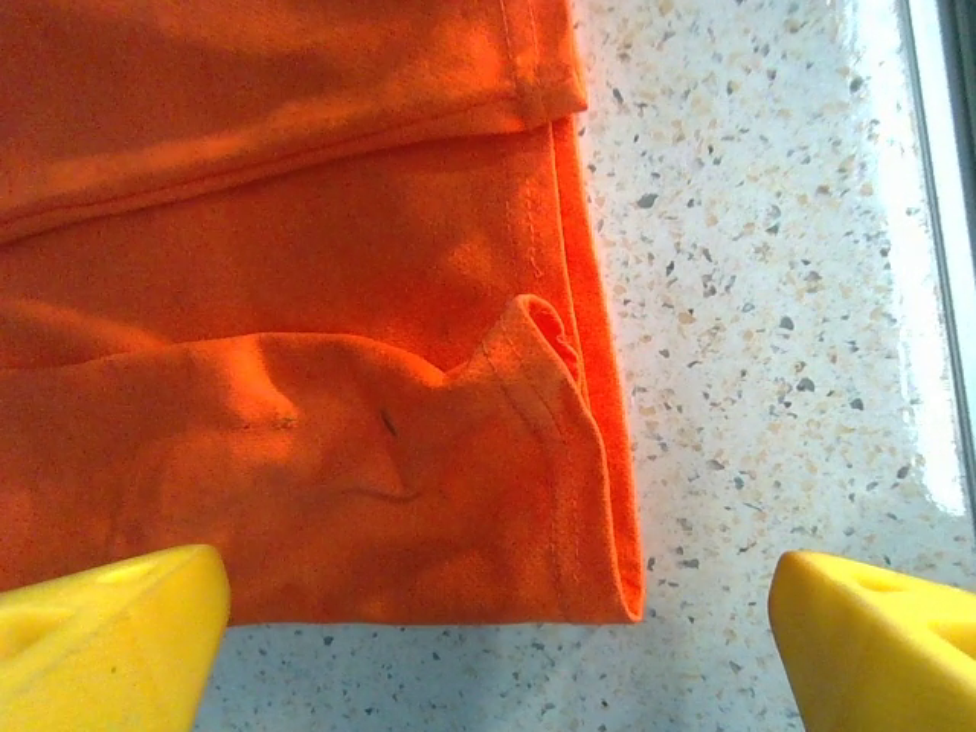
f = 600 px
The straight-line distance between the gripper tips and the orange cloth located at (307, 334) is 0.112 meters.
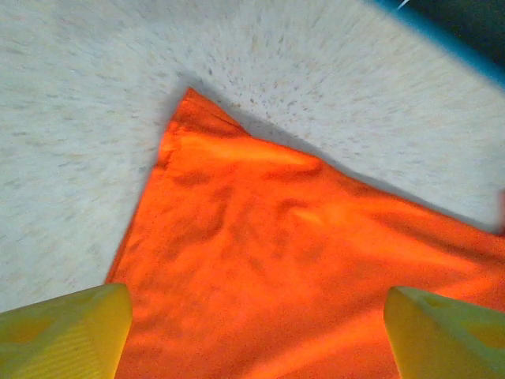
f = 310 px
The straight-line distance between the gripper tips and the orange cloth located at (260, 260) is 0.187 meters.
